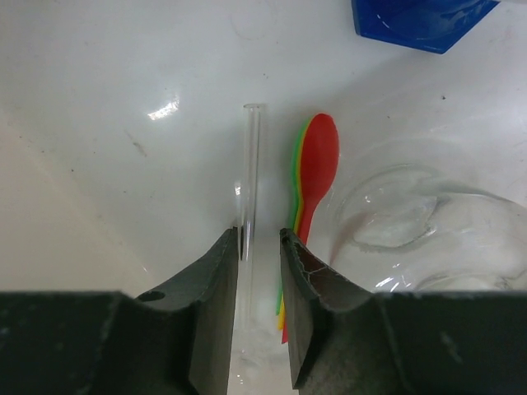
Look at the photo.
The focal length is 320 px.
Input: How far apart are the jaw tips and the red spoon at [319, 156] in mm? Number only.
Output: 47
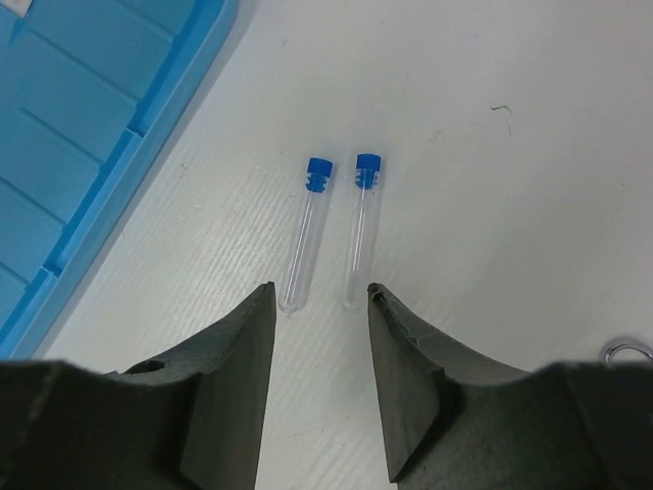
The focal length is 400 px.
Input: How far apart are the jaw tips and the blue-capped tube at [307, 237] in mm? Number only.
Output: 74
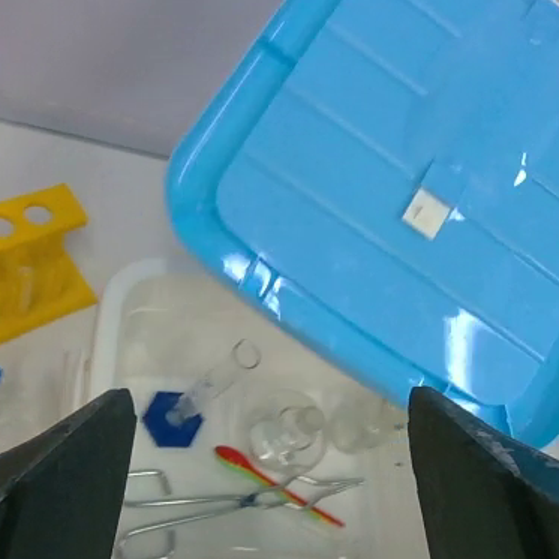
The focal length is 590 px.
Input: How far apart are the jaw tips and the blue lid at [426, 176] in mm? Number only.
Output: 189
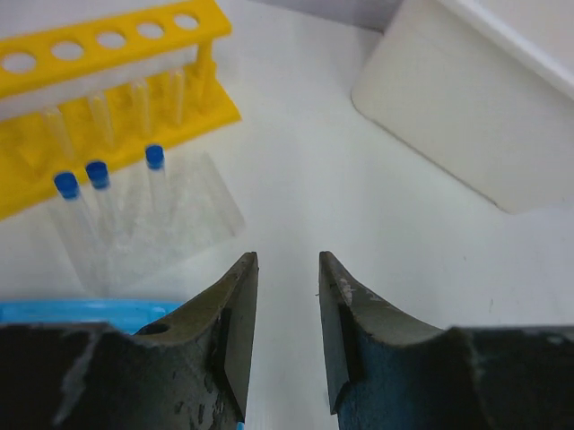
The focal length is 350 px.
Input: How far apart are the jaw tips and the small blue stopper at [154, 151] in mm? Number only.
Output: 155
